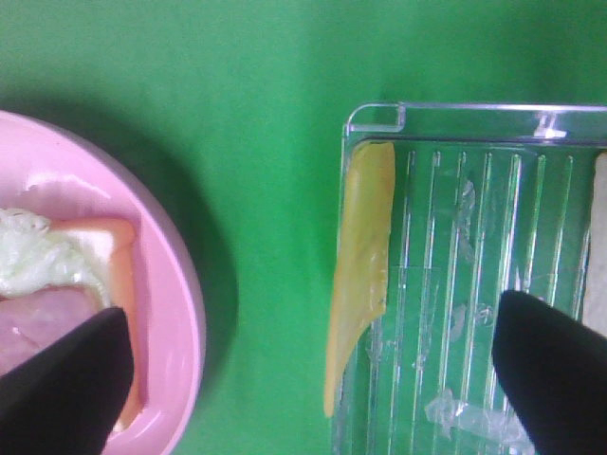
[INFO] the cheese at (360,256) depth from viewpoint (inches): 7.4
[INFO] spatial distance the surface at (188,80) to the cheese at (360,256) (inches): 4.7
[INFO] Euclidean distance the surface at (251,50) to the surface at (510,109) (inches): 4.7
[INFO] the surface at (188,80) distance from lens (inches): 9.0
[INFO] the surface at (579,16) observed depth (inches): 7.8
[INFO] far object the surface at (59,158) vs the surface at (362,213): surface at (59,158)
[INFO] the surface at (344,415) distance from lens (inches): 9.9
